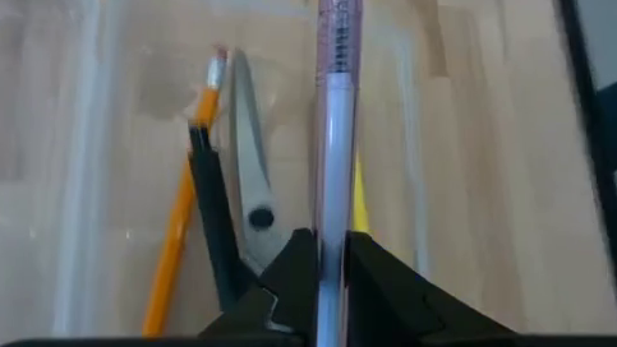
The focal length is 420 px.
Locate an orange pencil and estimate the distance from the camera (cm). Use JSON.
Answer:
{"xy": [174, 250], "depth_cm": 17.0}

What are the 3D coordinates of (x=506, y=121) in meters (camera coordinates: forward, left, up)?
(0.260, -0.122, 0.032)

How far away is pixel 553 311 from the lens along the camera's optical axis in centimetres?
23.7

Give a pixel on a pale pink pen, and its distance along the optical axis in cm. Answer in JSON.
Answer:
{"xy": [334, 135], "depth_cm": 10.2}

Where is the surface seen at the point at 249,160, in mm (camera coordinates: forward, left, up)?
(194, 28, 6)

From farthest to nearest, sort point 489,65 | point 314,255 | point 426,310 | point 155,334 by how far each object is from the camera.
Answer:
point 489,65
point 155,334
point 314,255
point 426,310

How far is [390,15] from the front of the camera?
0.817ft

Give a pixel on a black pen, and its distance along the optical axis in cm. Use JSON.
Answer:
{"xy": [211, 220], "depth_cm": 16.0}

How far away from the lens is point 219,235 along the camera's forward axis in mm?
159

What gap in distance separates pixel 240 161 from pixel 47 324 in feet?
0.33

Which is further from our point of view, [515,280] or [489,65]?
[489,65]

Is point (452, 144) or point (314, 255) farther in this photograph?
point (452, 144)

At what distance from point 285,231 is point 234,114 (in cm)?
6.2

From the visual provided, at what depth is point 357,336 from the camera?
0.269 ft

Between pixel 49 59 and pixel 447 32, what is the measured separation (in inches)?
8.72

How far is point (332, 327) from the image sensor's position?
9.6 cm

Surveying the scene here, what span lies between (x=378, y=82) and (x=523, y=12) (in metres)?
0.14

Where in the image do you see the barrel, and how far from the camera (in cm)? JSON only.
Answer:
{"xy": [331, 244], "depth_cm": 9.7}

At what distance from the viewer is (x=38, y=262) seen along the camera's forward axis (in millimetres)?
158

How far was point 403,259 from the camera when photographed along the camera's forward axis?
21.2cm

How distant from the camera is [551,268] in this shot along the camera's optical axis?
244 millimetres
